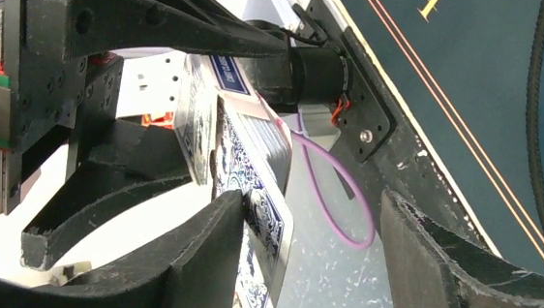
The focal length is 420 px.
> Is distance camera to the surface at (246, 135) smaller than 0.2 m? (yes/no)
yes
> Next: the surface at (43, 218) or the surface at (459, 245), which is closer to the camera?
the surface at (459, 245)
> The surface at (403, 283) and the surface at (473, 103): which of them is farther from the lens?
the surface at (473, 103)
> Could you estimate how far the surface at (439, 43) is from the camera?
0.344 m
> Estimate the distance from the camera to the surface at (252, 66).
0.381 m
